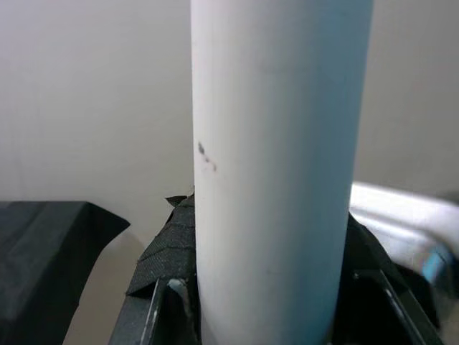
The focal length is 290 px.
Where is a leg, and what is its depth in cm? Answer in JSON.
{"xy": [280, 180], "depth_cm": 5.4}
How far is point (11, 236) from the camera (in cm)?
51.3
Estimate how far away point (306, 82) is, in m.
0.052
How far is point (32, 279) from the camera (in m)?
0.428
